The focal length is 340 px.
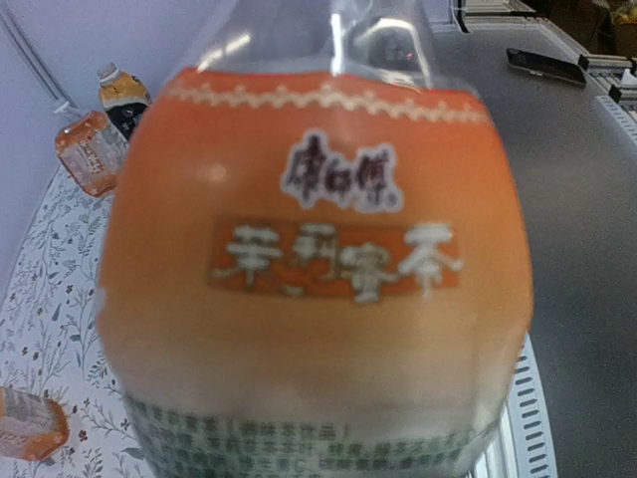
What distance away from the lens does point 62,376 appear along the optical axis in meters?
0.356

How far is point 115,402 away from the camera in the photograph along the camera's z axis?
0.325 metres

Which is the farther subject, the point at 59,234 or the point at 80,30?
the point at 80,30

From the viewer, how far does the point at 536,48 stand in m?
0.543

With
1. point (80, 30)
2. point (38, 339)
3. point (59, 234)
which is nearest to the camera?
point (38, 339)

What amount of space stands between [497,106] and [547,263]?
0.918 ft

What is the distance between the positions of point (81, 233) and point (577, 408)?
0.739 metres

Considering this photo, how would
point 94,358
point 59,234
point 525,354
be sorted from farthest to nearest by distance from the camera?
point 59,234, point 94,358, point 525,354

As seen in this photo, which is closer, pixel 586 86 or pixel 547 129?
pixel 547 129

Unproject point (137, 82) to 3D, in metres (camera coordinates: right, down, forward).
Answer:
(-0.237, -0.204, 0.381)

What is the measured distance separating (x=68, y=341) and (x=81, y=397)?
0.095 m

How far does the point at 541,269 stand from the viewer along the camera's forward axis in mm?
312

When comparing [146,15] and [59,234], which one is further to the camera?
[146,15]

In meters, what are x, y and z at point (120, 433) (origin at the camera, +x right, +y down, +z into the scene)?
(-0.226, 0.231, 0.303)

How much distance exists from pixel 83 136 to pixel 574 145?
0.771 meters

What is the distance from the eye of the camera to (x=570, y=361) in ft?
0.829

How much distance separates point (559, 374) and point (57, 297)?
26.88 inches

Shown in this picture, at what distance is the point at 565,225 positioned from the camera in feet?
1.084

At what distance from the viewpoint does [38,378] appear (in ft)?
1.179

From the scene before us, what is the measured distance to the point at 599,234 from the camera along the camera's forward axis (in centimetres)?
31.2

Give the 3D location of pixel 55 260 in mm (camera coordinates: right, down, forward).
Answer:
(-465, 46, 483)

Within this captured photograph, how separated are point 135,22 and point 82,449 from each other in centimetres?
81.9

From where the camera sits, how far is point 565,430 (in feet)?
0.719
